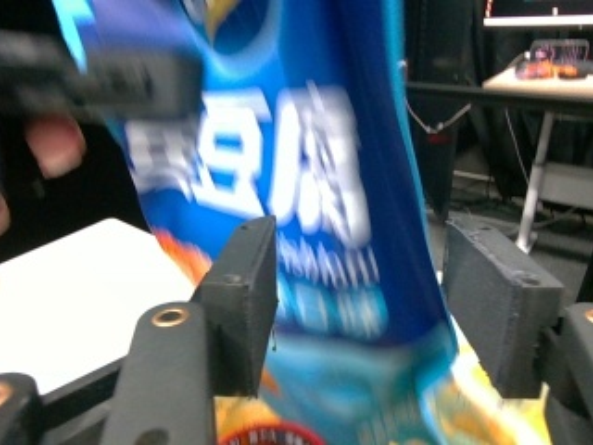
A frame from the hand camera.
Find the difference in distance from the camera, the spot at pixel (579, 178) versus the spot at pixel (523, 254). Reply in plain English. The spot at pixel (579, 178) is farther by 131.1 cm.
Find the difference in distance from the camera, the spot at pixel (542, 230) versus the spot at pixel (258, 310). Reply in plain English. The spot at pixel (542, 230) is farther by 167.0 cm.
Work out how far the spot at pixel (225, 358) is from the camera's viewpoint. Reply in plain English. About 7.3 cm from the camera.
Let me know the depth of the spot at pixel (219, 271). Reply in plain English. It's 7.4 cm away.
Depth reading at the spot at pixel (482, 284)? Reply in plain English. The camera is 7.8 cm from the spot at pixel (482, 284).
